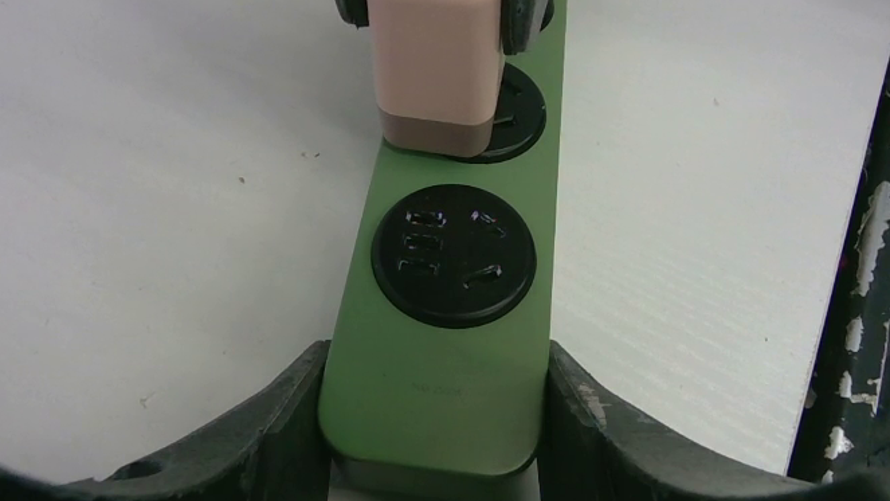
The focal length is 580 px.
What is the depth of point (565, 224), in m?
0.176
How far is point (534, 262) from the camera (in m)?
0.126
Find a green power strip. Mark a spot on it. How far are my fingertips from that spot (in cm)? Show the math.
Where the fingertips would meet: pixel (437, 353), depth ≈ 14.9 cm
Green power strip: pixel (430, 403), depth ≈ 11.3 cm
Forward = object depth − fingertip depth = 11.3 − 14.9 = -3.6 cm
Right of the fingertips ≈ -0.1 cm
Down from the fingertips ≈ 0.5 cm
Straight-line distance = √(forward² + right² + down²) = √((-3.6)² + (-0.1)² + 0.5²) = 3.6 cm
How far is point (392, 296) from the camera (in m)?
0.121
